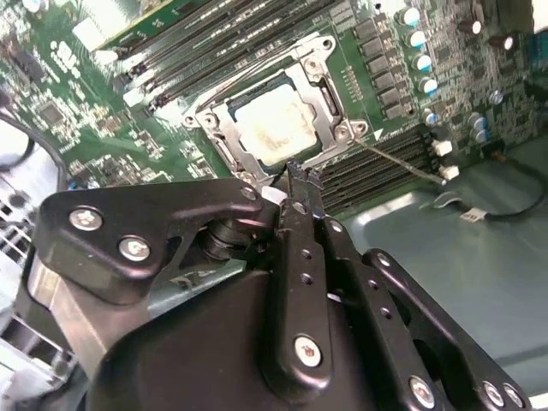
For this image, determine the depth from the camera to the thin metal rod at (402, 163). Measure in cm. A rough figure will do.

23 cm

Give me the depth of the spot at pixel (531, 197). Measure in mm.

193 mm

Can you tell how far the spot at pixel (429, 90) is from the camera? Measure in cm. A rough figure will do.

20 cm

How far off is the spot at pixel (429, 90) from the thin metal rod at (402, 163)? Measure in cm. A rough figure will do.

5 cm

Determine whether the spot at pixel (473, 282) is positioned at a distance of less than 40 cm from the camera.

yes

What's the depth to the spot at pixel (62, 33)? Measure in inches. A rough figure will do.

7 in

